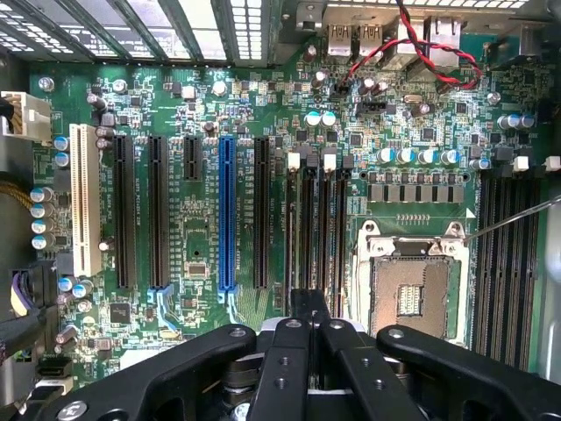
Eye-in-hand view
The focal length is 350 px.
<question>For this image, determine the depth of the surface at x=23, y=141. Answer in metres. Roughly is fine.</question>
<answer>From the viewpoint of this photo, the surface at x=23, y=141 is 0.20 metres away.</answer>
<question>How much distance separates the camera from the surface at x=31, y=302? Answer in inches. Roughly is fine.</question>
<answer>From where the picture was taken, the surface at x=31, y=302 is about 7 inches away.</answer>
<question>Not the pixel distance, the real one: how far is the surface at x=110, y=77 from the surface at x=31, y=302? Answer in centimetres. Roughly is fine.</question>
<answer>In the real scene, the surface at x=110, y=77 and the surface at x=31, y=302 are separated by 13 centimetres, point to point.</answer>
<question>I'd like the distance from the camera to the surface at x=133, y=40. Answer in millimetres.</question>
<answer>The surface at x=133, y=40 appears at a camera distance of 174 millimetres.</answer>
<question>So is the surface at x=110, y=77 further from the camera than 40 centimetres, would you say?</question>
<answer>no</answer>
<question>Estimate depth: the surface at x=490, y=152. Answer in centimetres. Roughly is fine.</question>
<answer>The camera sees the surface at x=490, y=152 at a depth of 22 centimetres.</answer>
